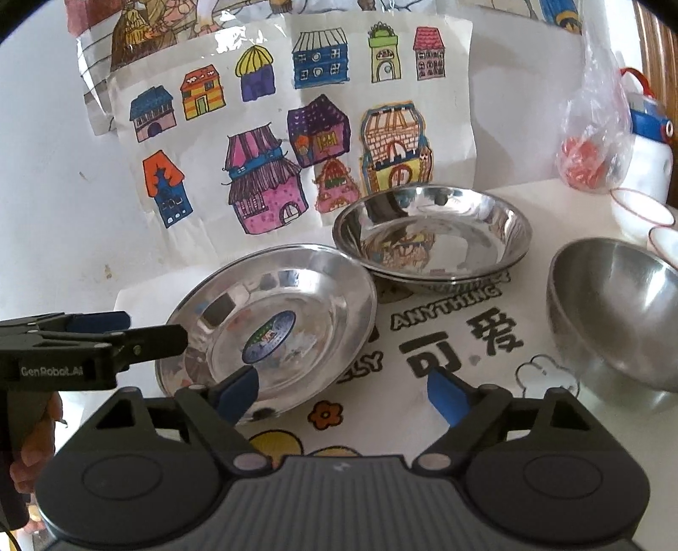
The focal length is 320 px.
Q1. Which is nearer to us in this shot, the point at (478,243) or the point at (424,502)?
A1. the point at (424,502)

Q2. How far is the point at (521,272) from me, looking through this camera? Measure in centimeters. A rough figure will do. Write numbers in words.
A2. twenty-two centimetres

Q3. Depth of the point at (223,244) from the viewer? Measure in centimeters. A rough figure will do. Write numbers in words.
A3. thirty-two centimetres

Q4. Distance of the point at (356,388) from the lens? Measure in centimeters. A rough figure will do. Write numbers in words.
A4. seventeen centimetres

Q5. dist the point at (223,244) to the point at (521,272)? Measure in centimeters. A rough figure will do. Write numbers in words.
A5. twenty-nine centimetres

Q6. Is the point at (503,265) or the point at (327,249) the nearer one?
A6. the point at (503,265)

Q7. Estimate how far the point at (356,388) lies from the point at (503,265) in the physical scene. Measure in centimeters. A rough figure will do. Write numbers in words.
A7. twelve centimetres

